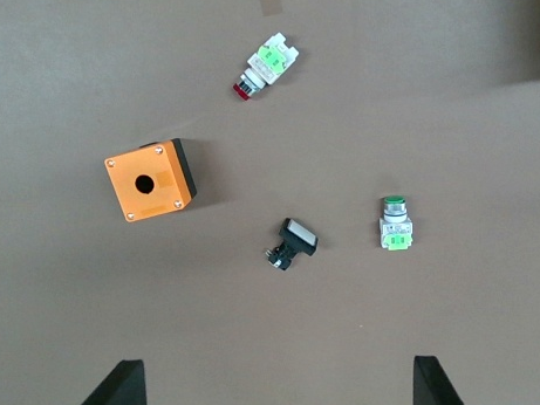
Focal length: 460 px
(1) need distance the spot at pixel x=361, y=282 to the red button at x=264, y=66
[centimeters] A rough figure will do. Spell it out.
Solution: thirty-one centimetres
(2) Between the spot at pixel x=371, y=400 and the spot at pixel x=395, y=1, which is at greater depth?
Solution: the spot at pixel x=371, y=400
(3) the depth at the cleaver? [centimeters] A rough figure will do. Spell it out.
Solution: no cleaver in this image
